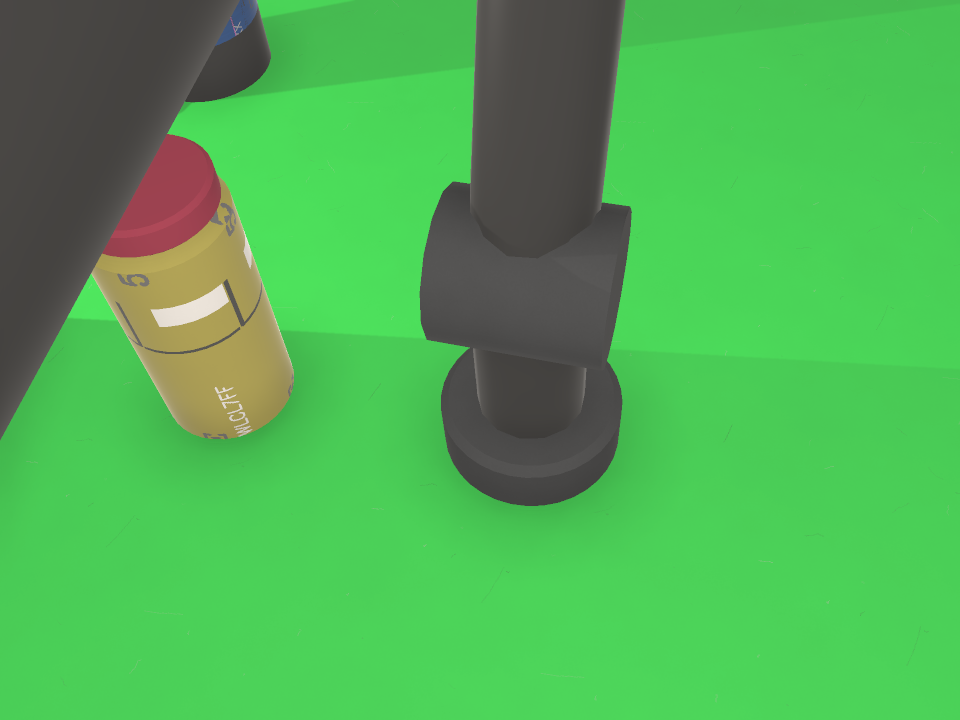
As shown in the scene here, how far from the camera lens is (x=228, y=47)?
2.064 feet

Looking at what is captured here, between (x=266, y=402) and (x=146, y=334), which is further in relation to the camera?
(x=266, y=402)

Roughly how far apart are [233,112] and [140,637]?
367 millimetres

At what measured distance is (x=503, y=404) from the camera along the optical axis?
1.372 feet

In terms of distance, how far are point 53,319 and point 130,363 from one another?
0.444 m

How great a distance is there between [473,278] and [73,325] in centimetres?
29.3

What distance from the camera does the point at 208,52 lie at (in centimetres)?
11.4

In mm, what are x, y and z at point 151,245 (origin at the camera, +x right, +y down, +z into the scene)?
(-129, -45, 371)

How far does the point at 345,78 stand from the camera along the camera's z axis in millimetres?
660

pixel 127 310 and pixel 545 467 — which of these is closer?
pixel 127 310

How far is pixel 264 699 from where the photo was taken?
0.404 meters

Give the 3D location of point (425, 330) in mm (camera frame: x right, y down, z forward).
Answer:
(-22, -12, 375)

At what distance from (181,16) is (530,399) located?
1.034ft

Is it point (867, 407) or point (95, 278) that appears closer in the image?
point (95, 278)

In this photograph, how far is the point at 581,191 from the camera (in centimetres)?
34.1

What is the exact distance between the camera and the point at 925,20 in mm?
664

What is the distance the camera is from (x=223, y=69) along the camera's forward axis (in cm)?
63.8

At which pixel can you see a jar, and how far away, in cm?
[195, 298], 39.7 cm
